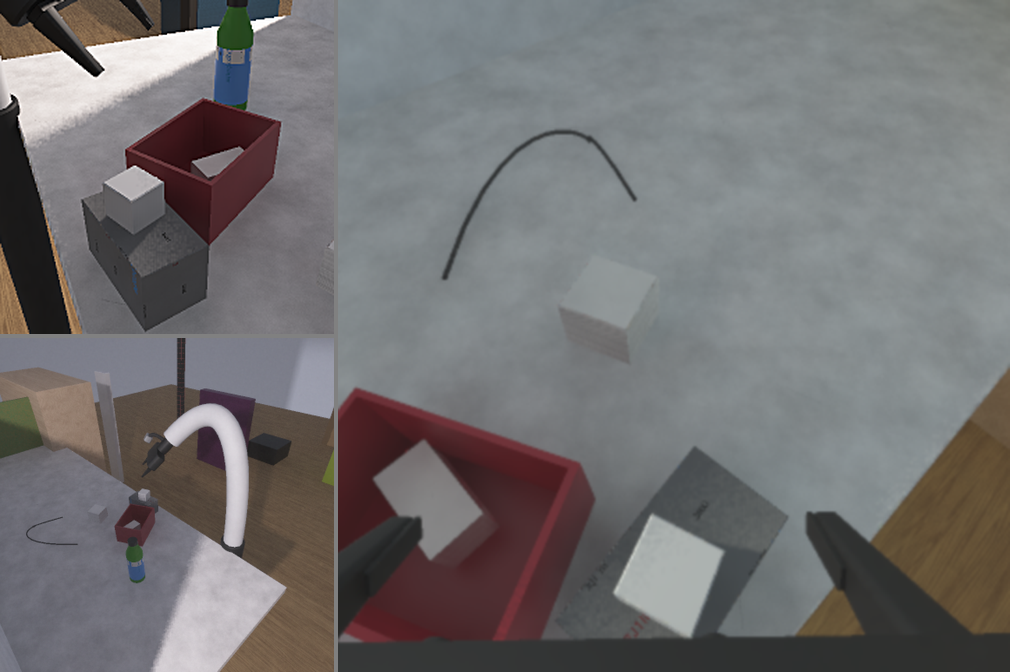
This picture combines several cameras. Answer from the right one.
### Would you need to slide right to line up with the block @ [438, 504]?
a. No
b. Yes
a.

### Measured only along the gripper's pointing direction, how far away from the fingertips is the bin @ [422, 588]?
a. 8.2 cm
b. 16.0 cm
b.

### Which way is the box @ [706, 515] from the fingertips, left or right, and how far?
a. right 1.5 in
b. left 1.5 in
a.

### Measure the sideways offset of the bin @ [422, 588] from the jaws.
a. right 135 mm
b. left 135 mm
b.

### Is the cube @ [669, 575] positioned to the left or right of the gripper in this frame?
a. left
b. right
b.

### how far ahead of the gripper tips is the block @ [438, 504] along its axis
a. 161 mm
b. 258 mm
a.

